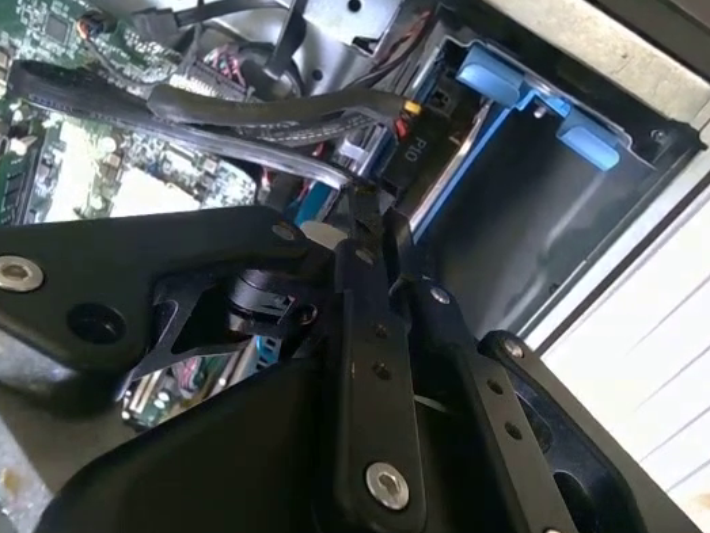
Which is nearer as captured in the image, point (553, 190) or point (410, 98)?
point (410, 98)

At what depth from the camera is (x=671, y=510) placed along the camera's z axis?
84 mm

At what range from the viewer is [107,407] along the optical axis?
7.2cm

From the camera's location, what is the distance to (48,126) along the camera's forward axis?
0.993 ft

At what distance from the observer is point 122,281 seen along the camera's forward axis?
80 mm

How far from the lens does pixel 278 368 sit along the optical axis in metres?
0.087

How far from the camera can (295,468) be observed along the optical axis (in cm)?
7.1

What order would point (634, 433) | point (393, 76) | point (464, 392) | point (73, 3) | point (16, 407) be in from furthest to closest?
point (634, 433)
point (73, 3)
point (393, 76)
point (464, 392)
point (16, 407)

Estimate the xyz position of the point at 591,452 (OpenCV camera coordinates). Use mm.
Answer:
(40, 31, 92)

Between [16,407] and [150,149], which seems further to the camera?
[150,149]

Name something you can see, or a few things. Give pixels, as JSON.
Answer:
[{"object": "black disk wire", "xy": [307, 167]}]

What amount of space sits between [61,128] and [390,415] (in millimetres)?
302

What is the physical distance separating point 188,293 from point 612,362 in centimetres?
34.4

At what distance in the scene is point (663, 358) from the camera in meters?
0.359

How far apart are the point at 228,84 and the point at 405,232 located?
0.179 m

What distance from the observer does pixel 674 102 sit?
123 mm

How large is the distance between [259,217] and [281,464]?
0.058m

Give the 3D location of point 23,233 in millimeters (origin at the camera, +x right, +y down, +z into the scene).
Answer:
(-49, -5, 79)
